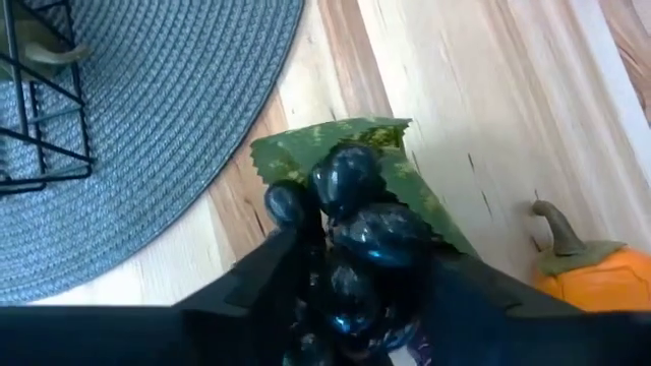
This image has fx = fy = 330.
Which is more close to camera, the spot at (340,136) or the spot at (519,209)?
spot at (340,136)
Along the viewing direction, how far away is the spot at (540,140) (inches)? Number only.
4.9
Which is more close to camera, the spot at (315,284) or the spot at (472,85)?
spot at (315,284)
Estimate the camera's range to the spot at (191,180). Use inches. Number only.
5.7
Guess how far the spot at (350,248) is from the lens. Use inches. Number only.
3.3
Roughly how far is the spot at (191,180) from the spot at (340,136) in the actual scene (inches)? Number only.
3.2
